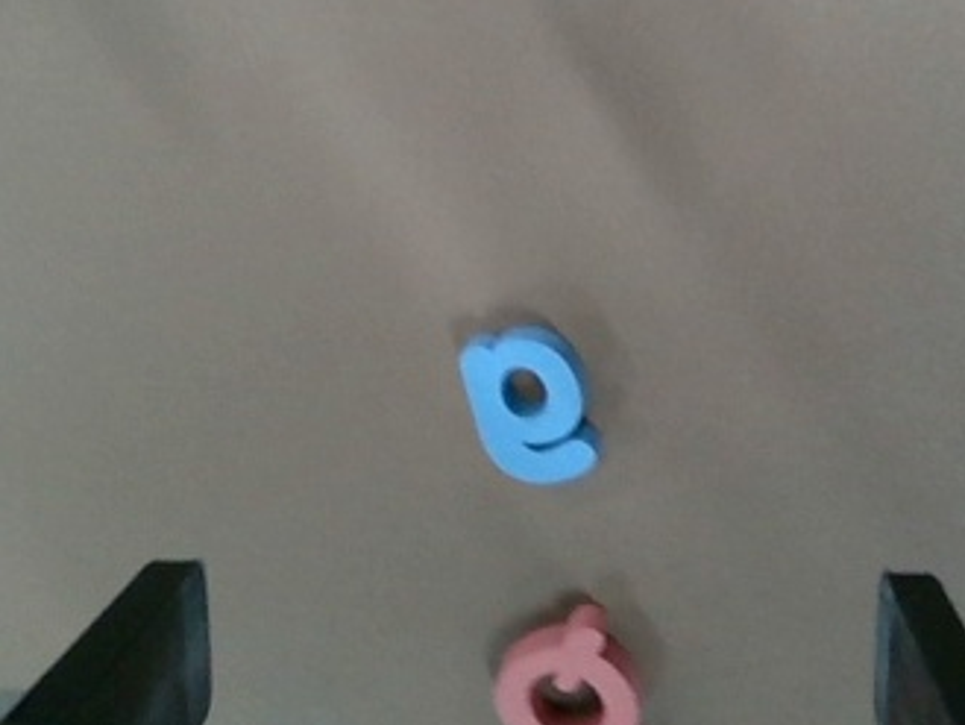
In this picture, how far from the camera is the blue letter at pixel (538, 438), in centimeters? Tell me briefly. In this image, the depth of the blue letter at pixel (538, 438) is roughly 23.7 centimeters.
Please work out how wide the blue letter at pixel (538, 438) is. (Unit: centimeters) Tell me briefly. Edge to edge, the blue letter at pixel (538, 438) spans 2.3 centimeters.
